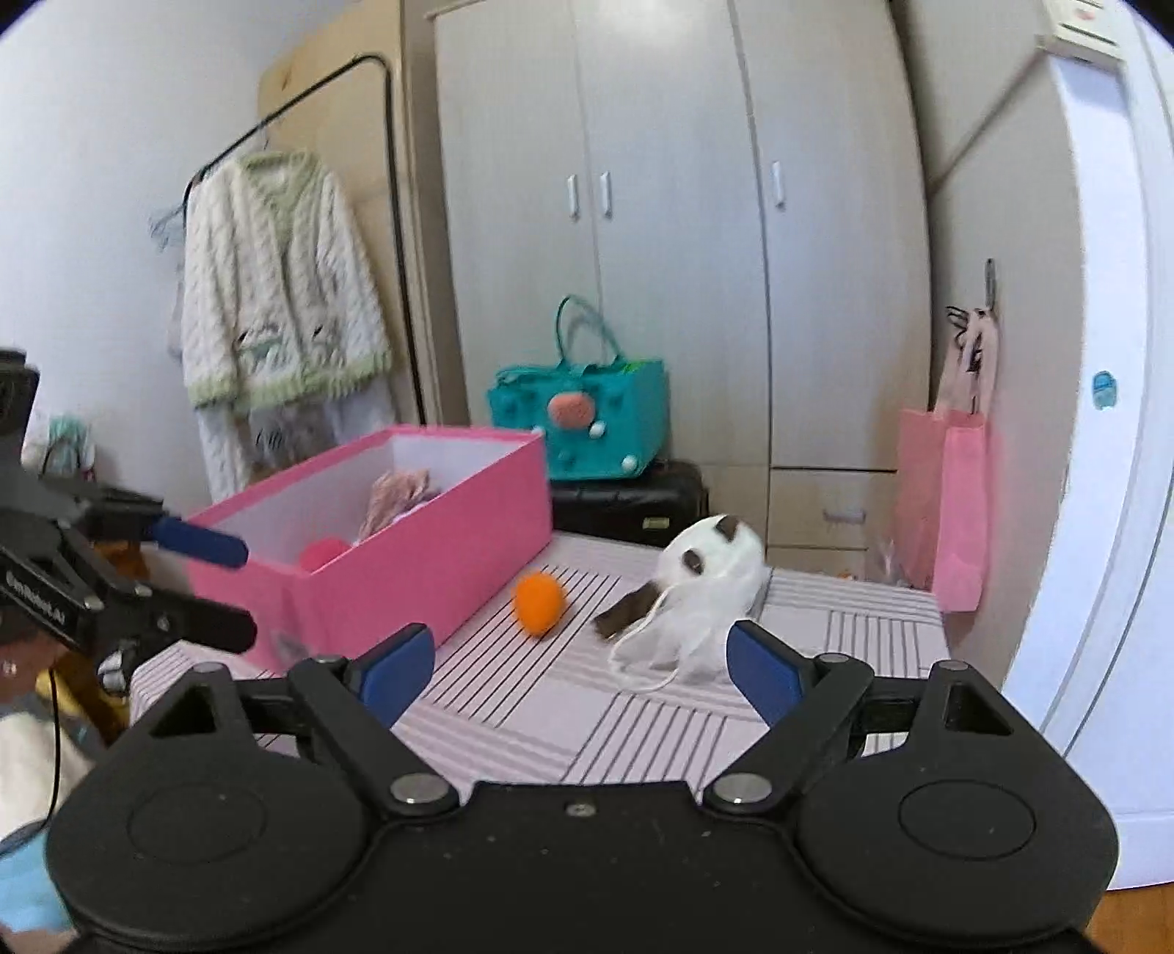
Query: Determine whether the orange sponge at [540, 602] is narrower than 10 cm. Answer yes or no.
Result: Yes
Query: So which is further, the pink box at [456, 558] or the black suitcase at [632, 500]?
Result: The more distant is the black suitcase.
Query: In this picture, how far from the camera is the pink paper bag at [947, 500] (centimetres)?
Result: It's roughly 60.6 cm from the lens.
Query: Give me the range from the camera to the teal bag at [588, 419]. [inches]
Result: Its depth is about 39.1 in.
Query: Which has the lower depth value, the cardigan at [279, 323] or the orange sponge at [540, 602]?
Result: It looks like the orange sponge is nearer.
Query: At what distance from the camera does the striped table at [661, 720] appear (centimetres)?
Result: Its depth is about 31.1 cm.
